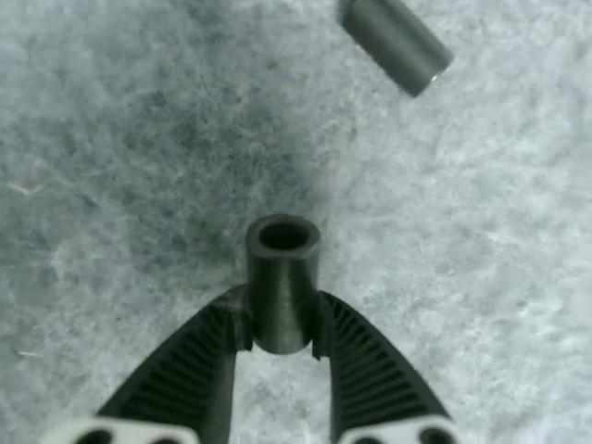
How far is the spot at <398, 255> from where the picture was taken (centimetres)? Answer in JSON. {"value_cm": 14.0}
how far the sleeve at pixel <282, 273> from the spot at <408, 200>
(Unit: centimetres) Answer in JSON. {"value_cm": 6.4}
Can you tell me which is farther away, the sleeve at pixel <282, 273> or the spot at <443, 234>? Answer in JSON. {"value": "spot at <443, 234>"}
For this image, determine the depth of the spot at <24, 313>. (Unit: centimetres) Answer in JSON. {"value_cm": 12.7}
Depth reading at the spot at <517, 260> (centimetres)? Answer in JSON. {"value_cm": 14.6}
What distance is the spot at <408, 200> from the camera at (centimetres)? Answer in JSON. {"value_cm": 14.1}
